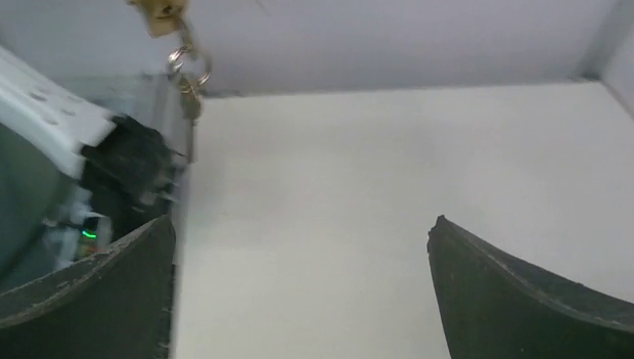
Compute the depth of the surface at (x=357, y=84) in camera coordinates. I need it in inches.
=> About 31.3 inches
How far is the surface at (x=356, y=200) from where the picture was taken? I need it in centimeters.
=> About 57.9 centimeters
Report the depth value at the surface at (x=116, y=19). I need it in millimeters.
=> About 655 millimeters
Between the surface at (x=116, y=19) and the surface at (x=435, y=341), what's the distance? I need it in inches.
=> About 24.5 inches
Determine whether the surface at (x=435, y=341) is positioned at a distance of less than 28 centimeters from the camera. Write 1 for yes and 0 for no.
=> 0
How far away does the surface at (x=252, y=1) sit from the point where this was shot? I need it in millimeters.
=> About 659 millimeters
